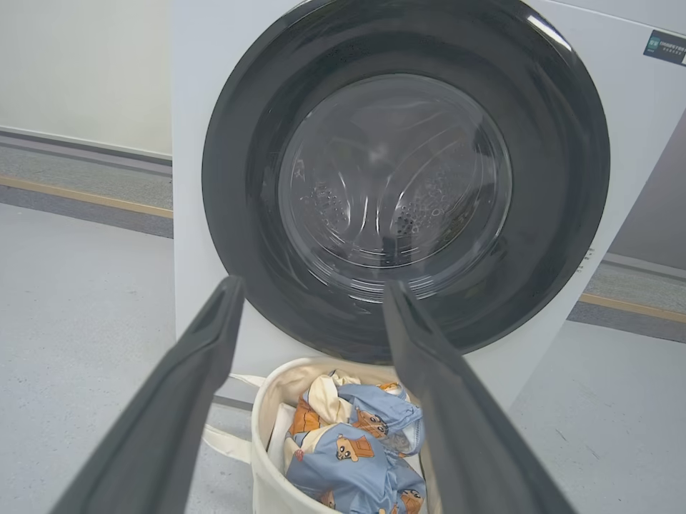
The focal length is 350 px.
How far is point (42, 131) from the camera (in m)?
1.43
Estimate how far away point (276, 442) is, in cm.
50.7
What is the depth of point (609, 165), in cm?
36.8
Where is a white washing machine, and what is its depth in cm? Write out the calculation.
Position in the image: (420, 138)
Edges: (174, 203), (633, 203)
Apparent size = 633 - 174 = 459 px
True size: about 61.0 cm
Depth = focal length * true size / apparent size = 350 * 61.0 / 459 = 46.5 cm
